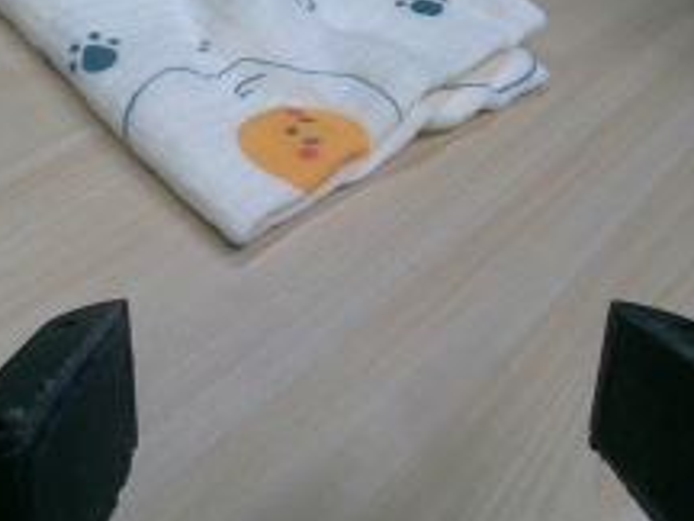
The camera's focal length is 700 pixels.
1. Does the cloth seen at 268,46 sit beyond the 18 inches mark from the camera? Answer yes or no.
no
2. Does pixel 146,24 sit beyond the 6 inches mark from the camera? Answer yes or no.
yes
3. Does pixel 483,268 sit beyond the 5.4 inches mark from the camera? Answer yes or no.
yes
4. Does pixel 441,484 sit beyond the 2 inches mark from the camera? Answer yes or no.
yes
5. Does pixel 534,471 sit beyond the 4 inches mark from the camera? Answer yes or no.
yes
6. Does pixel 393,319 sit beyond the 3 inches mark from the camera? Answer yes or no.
yes
